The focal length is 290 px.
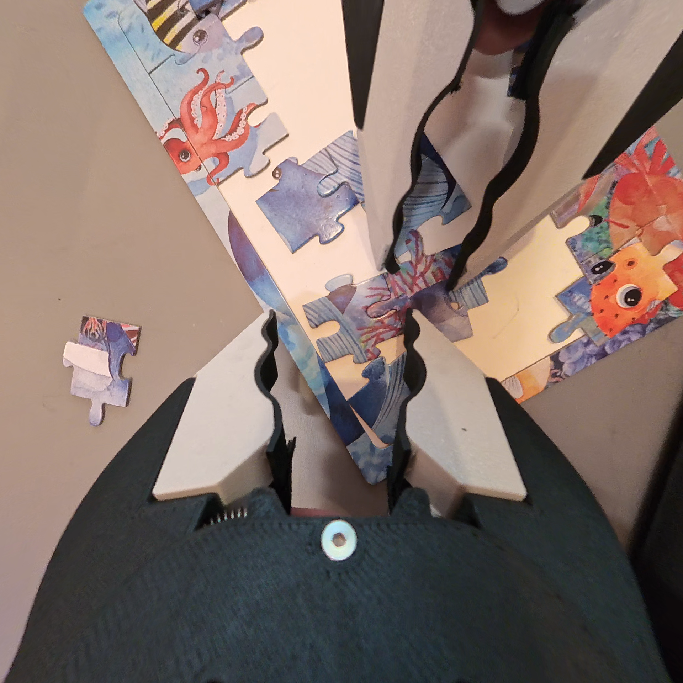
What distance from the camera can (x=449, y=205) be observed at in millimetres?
150

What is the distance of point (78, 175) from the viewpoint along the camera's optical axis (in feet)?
0.524

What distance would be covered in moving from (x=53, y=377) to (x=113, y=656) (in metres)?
0.191

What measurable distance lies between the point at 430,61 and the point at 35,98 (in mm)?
217

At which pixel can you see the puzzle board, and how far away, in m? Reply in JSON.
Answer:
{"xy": [306, 85], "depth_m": 0.150}

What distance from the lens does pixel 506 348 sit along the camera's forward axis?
0.504 feet

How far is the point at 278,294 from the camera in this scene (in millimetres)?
158

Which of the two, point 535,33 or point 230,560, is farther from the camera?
point 535,33

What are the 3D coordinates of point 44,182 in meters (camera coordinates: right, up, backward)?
(-0.167, 0.089, -0.161)

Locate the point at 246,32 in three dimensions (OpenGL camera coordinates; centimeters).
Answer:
(-4.9, 16.1, -14.9)

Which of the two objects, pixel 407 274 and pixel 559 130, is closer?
pixel 559 130

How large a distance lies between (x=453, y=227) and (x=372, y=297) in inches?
2.20

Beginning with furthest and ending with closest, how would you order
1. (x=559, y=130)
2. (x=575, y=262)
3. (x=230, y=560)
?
1. (x=575, y=262)
2. (x=559, y=130)
3. (x=230, y=560)

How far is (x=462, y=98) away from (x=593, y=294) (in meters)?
0.121

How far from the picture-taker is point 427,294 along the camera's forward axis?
0.153 m

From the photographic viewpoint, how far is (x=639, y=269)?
5.73 inches

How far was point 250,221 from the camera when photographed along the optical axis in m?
0.157

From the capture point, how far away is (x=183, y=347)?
0.163 m
